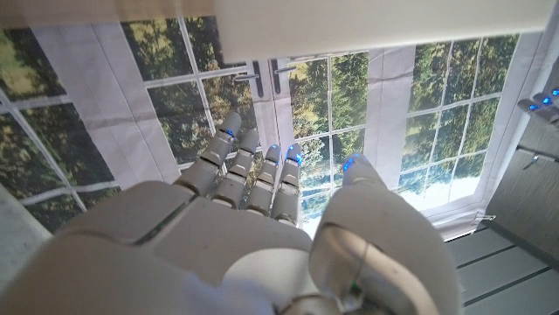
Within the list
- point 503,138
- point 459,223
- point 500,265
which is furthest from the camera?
point 500,265

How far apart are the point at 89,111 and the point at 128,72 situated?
125 mm

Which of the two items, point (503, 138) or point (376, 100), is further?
point (503, 138)

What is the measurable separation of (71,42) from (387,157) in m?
0.854

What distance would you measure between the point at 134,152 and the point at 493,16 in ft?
2.029

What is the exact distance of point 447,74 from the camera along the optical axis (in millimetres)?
611

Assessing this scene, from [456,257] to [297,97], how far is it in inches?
78.26

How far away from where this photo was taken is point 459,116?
68.5 cm

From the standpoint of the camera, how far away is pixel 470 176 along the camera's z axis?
2.668ft

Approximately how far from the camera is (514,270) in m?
1.489

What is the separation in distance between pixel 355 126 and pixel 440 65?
306 mm

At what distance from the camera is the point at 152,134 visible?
1.593 ft

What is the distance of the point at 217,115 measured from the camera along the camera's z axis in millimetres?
502

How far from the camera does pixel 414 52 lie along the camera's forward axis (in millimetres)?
557

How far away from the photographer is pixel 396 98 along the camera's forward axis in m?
0.599

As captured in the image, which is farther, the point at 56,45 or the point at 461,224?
the point at 461,224

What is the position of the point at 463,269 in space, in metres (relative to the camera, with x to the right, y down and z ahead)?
(1.428, 0.764, 1.549)

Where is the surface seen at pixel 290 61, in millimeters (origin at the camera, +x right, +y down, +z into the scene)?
(19, -238, 490)

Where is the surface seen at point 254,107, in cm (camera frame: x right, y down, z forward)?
(-7.4, -13.9, 51.3)

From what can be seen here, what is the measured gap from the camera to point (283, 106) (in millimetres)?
529

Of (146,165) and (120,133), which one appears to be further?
(146,165)

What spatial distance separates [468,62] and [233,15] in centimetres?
85.3

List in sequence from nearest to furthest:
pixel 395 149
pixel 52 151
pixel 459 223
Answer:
pixel 52 151
pixel 395 149
pixel 459 223
